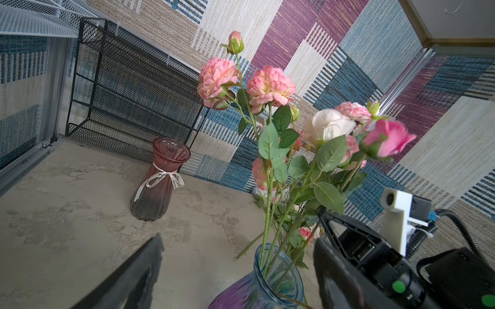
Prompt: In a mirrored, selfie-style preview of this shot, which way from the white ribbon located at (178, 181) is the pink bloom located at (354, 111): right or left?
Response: left

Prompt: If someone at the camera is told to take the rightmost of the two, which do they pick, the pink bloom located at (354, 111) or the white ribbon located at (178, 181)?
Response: the pink bloom

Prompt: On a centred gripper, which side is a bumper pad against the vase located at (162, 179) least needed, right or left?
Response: right

